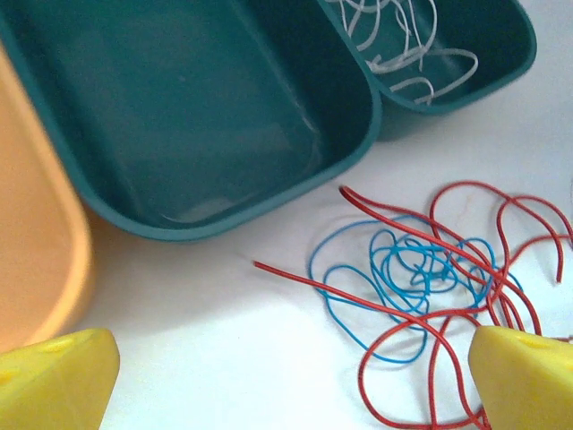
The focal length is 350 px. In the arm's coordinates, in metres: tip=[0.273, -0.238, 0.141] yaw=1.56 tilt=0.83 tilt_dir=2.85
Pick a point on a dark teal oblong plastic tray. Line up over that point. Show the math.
Dark teal oblong plastic tray: pixel (192, 116)
Spot straight below the gripper: (232, 343)
Gap right in the picture ≈ -0.034 m
Gap up in the picture ≈ 0.144 m
Picture right, in the arm's axes = (cos(yaw), sin(yaw)) = (cos(1.56), sin(1.56)) = (0.011, 1.000)
Picture up, in the arm's axes = (-sin(yaw), cos(yaw)) = (-1.000, 0.011)
Move = gap right × picture right + gap up × picture up = -0.034 × (0.011, 1.000) + 0.144 × (-1.000, 0.011) = (-0.144, -0.032) m
Target = tip + move = (0.273, -0.238) + (-0.144, -0.032) = (0.129, -0.270) m
Distance to move = √((-0.144)² + (-0.032)²) = 0.148 m
Lined up already (within 0.02 m)? 0.148 ≥ 0.02, so no
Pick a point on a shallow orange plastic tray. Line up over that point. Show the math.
Shallow orange plastic tray: pixel (45, 232)
Spot straight below the gripper: (232, 343)
Gap right in the picture ≈ -0.107 m
Gap up in the picture ≈ 0.058 m
Picture right, in the arm's axes = (cos(yaw), sin(yaw)) = (cos(1.56), sin(1.56)) = (0.011, 1.000)
Picture up, in the arm's axes = (-sin(yaw), cos(yaw)) = (-1.000, 0.011)
Move = gap right × picture right + gap up × picture up = -0.107 × (0.011, 1.000) + 0.058 × (-1.000, 0.011) = (-0.059, -0.106) m
Target = tip + move = (0.273, -0.238) + (-0.059, -0.106) = (0.214, -0.344) m
Distance to move = √((-0.059)² + (-0.106)²) = 0.121 m
Lined up already (within 0.02 m)? 0.121 ≥ 0.02, so no
